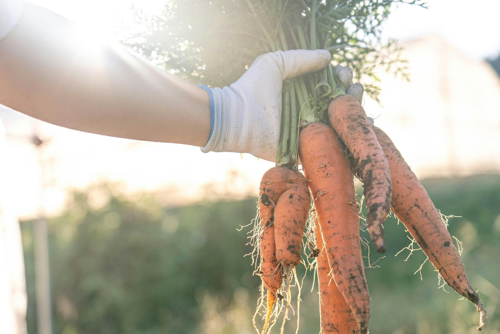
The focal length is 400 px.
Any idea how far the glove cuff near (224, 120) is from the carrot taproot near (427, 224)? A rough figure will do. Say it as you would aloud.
twenty-seven centimetres
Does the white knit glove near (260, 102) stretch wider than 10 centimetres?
nope
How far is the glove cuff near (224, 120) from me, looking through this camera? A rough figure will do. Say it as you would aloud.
forty-seven centimetres
